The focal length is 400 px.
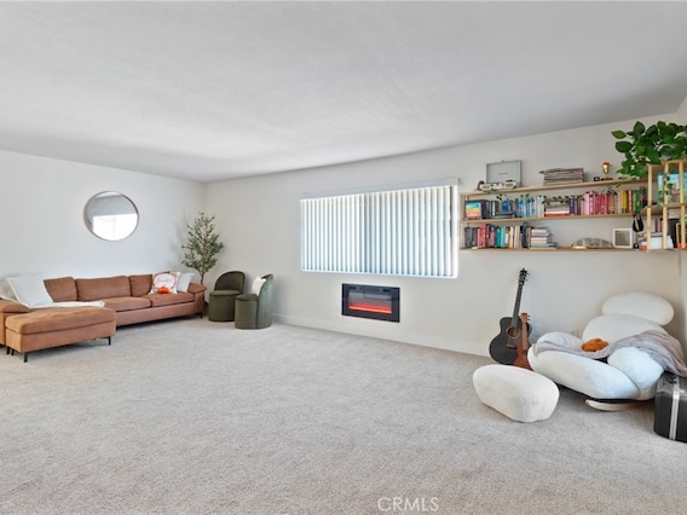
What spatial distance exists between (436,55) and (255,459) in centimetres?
282

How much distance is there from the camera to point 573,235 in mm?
4337

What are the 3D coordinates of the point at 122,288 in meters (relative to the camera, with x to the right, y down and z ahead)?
(-3.61, 0.50, 6.51)

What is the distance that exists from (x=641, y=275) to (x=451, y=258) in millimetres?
1931

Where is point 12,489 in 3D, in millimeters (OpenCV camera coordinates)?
(-1738, 1216, 2083)

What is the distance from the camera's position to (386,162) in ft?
18.7

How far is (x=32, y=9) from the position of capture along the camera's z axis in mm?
2122

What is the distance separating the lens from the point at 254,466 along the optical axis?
2.33 metres

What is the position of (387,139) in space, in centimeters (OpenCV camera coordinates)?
(52, -139, 472)

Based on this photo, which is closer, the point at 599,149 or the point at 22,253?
the point at 599,149

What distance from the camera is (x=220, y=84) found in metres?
3.13

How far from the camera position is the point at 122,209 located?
22.2 ft

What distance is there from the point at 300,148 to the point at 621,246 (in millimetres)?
3726

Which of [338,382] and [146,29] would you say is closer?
[146,29]

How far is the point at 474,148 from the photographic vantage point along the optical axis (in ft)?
16.2

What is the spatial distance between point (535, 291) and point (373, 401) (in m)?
2.44

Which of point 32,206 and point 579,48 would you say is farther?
point 32,206

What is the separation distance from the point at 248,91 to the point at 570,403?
369cm

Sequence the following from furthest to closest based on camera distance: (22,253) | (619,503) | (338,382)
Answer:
(22,253)
(338,382)
(619,503)

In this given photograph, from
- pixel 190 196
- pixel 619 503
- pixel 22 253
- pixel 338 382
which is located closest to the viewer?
pixel 619 503

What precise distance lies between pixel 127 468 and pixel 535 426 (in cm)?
269

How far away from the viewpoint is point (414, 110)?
12.3 feet

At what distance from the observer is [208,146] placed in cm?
508
